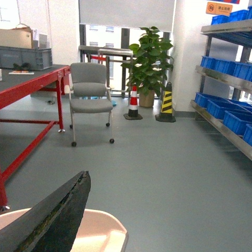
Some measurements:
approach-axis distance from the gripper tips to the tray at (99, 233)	3.2 inches.
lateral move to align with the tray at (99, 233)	3.0 inches left.
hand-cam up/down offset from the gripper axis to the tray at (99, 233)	6.6 inches down.
